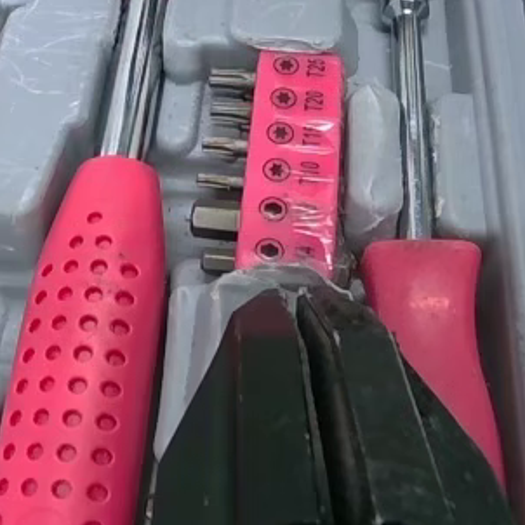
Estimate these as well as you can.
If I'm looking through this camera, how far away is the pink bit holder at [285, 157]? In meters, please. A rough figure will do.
Around 0.12 m.

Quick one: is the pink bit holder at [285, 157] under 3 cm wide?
yes

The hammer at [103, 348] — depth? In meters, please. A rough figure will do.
Roughly 0.10 m from the viewpoint.

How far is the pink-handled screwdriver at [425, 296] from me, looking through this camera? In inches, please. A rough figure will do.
4 in from the camera.

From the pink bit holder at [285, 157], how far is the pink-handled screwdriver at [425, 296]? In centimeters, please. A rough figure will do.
Roughly 3 cm.

